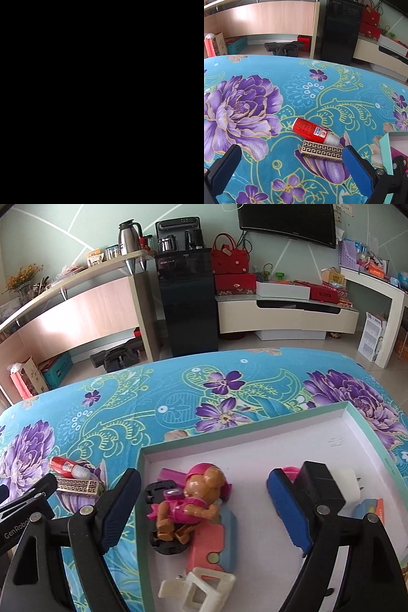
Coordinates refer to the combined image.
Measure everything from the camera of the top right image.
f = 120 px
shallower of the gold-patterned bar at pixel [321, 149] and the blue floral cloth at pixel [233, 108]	The gold-patterned bar.
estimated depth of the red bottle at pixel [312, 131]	17 centimetres.
